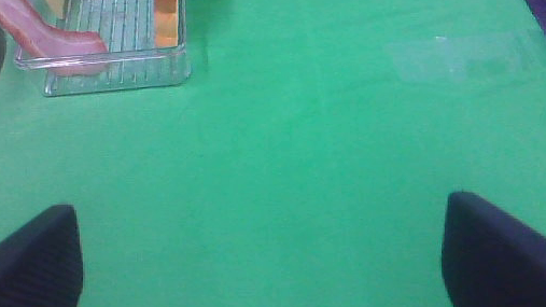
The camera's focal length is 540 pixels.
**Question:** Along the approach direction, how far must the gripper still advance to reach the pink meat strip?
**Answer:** 0.315m.

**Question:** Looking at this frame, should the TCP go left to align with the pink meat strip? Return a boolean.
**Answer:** True

